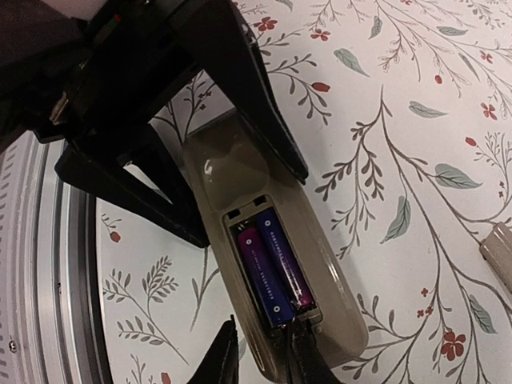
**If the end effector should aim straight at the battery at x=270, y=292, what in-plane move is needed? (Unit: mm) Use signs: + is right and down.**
4, -10

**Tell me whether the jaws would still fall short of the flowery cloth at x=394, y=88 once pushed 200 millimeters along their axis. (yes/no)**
no

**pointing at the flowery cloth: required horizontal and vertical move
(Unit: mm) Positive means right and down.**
86, -82

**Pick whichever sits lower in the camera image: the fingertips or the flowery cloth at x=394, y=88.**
the fingertips

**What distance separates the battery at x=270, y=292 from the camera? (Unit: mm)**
98

